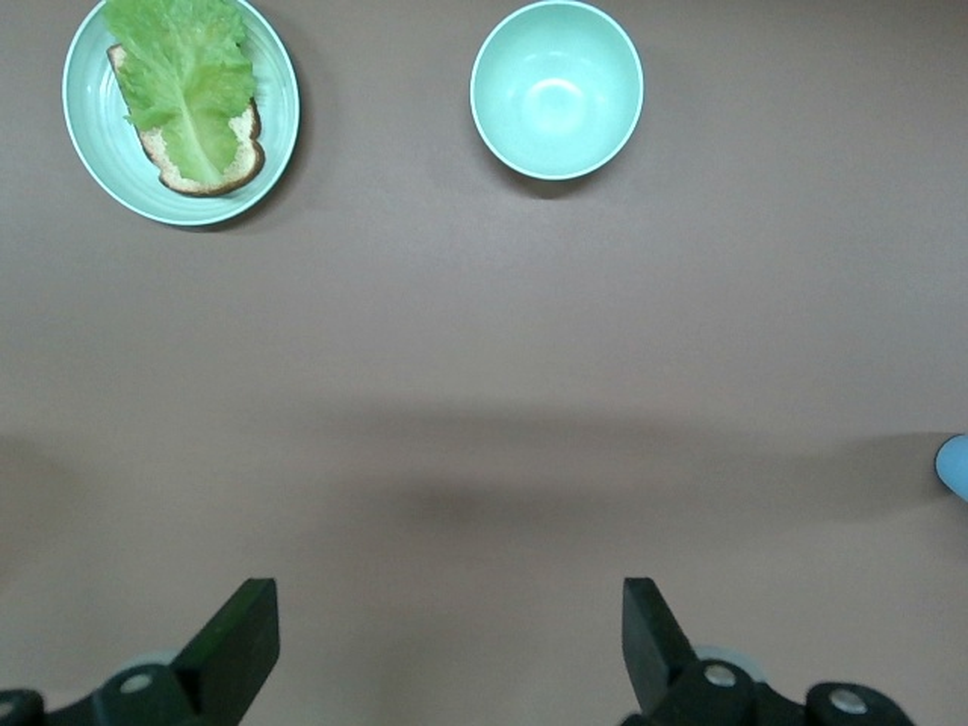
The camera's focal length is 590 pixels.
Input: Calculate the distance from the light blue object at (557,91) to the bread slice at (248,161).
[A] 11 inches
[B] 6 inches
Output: [A]
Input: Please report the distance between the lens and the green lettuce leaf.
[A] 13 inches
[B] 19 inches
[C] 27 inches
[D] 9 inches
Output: [B]
